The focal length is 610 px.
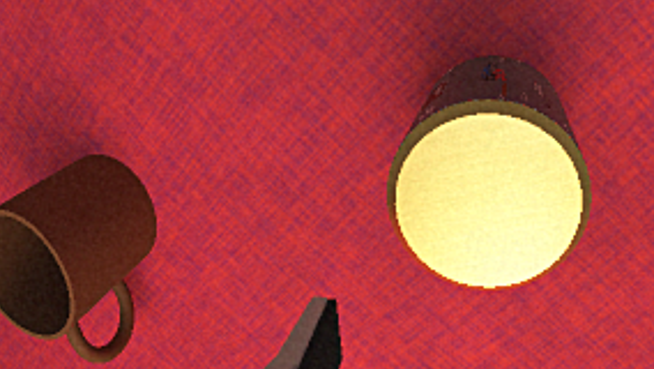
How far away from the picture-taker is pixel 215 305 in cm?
39.7

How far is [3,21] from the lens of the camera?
0.371 m

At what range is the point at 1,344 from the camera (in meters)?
0.487

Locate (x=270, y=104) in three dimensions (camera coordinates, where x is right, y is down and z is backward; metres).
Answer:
(-0.032, -0.043, -0.336)

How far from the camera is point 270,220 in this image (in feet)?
1.187

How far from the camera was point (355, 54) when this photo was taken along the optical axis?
31.3 cm

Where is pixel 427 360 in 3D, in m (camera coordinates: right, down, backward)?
(0.060, 0.111, -0.369)

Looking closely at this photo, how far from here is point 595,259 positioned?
0.316m

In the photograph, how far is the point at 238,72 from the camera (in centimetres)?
33.5

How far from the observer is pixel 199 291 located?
396 millimetres

